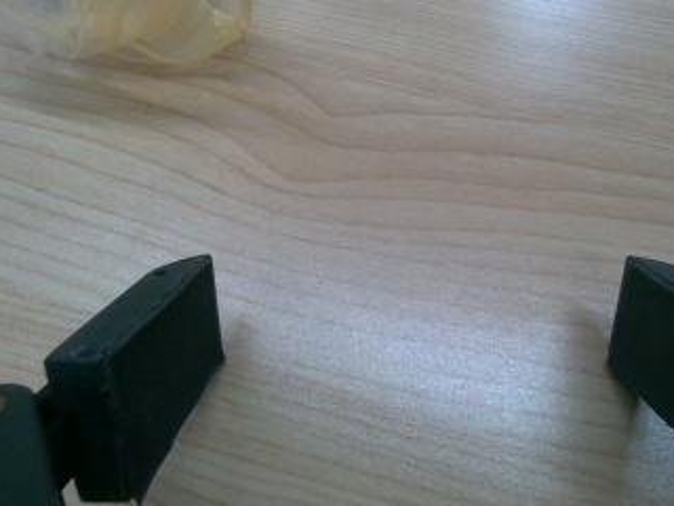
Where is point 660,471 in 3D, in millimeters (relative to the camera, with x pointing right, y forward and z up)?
(64, 85, -43)

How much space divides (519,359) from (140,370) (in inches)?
2.94

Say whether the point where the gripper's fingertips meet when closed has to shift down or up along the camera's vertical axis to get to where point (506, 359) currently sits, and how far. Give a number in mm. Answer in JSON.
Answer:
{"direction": "down", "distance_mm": 17}

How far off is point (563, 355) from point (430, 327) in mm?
30

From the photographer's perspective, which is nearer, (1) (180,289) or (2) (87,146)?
(1) (180,289)

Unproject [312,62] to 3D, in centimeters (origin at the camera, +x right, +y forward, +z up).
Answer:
(-0.7, 14.5, 6.0)

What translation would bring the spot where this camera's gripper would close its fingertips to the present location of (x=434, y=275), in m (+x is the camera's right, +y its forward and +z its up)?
(0.006, -0.003, 0.001)

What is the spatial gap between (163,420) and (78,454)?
0.012 meters

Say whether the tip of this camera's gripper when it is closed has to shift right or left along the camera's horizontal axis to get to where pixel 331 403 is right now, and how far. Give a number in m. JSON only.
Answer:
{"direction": "left", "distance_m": 0.019}

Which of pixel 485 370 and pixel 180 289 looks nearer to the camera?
pixel 180 289

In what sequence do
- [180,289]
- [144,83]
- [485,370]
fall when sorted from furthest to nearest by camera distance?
[144,83] > [485,370] > [180,289]

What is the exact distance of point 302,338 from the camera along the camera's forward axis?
0.340ft

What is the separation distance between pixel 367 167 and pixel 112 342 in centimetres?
8.0

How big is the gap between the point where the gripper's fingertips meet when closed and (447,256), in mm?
11

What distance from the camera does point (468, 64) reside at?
14.1 cm

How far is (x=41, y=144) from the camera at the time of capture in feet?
0.446

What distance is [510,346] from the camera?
0.099m

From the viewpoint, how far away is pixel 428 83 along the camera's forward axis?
13.8 cm

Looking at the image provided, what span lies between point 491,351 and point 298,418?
4.4 centimetres

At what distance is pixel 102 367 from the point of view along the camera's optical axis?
0.060 metres

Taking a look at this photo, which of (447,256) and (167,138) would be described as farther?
(167,138)

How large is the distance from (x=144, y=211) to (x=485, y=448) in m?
0.099

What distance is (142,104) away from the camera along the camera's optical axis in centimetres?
14.1

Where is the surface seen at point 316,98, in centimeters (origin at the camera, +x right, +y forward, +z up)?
(-0.6, 13.8, 4.6)

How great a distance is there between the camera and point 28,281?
0.115 m

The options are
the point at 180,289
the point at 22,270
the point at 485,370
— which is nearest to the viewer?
the point at 180,289

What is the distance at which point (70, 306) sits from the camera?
0.365 feet
